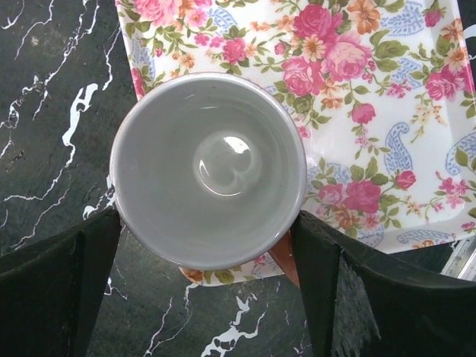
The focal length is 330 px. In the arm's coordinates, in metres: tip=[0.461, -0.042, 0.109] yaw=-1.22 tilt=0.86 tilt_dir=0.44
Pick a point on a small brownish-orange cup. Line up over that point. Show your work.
Small brownish-orange cup: at (209, 170)
Spot straight below the gripper: (203, 215)
Error right in the image ~ 0.001 m
Error up in the image ~ 0.021 m
Image right, in the arm's axes = (cos(yaw), sin(yaw)) = (cos(-1.22), sin(-1.22)) = (0.344, -0.939)
Image up, in the arm's axes = (-sin(yaw), cos(yaw)) = (0.939, 0.344)
Move = error right * image right + error up * image up = 0.001 * (0.344, -0.939) + 0.021 * (0.939, 0.344) = (0.020, 0.006) m
New position = tip + move = (0.461, -0.042) + (0.020, 0.006) = (0.481, -0.036) m
Distance to move = sqrt(0.020**2 + 0.006**2) = 0.021 m
Lined up before the move (within 0.02 m)? 0.021 >= 0.02, so no
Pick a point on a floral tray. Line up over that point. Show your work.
Floral tray: at (392, 106)
Spot straight below the gripper: (203, 215)
Error right in the image ~ 0.118 m
Error up in the image ~ 0.064 m
Image right, in the arm's axes = (cos(yaw), sin(yaw)) = (cos(-1.22), sin(-1.22)) = (0.344, -0.939)
Image up, in the arm's axes = (-sin(yaw), cos(yaw)) = (0.939, 0.344)
Move = error right * image right + error up * image up = 0.118 * (0.344, -0.939) + 0.064 * (0.939, 0.344) = (0.101, -0.089) m
New position = tip + move = (0.461, -0.042) + (0.101, -0.089) = (0.562, -0.131) m
Distance to move = sqrt(0.101**2 + (-0.089)**2) = 0.135 m
Lined up before the move (within 0.02 m)? 0.135 >= 0.02, so no
